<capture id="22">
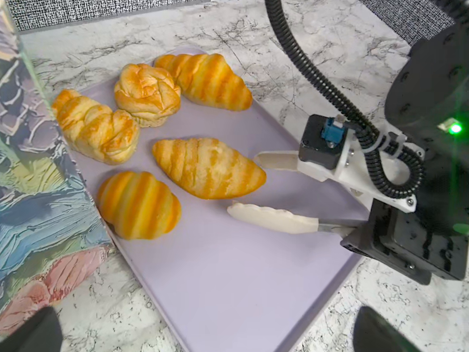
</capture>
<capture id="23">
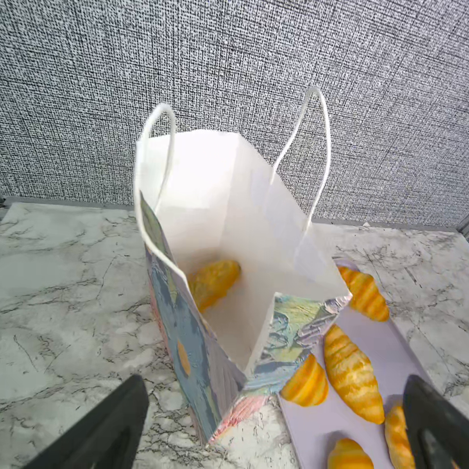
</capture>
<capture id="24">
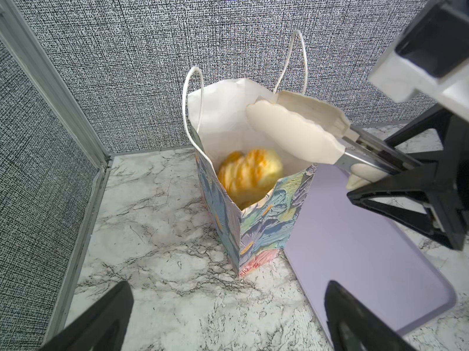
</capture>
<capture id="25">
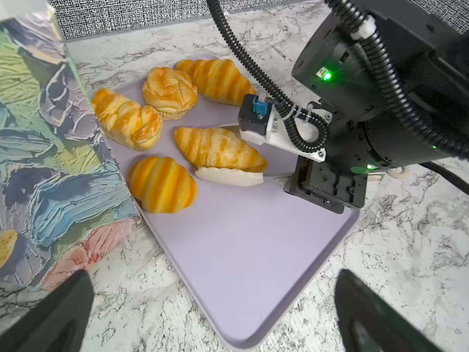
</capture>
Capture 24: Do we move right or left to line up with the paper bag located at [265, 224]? Right.
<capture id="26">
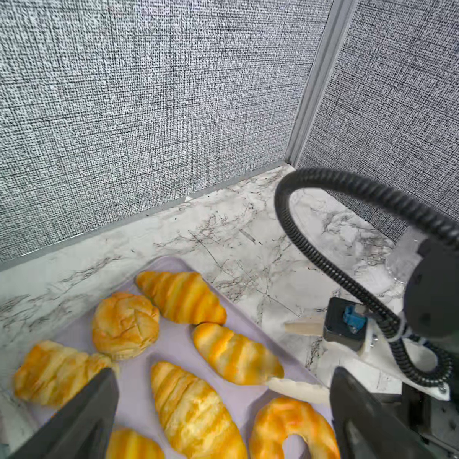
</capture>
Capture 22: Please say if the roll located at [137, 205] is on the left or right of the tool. Left.
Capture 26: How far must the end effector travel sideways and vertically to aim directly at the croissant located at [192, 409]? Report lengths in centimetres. Left: 3.0 centimetres; down: 19.7 centimetres.
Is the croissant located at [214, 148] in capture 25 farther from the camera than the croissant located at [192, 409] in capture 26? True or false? True.
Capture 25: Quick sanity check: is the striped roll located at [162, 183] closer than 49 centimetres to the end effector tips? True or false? True.
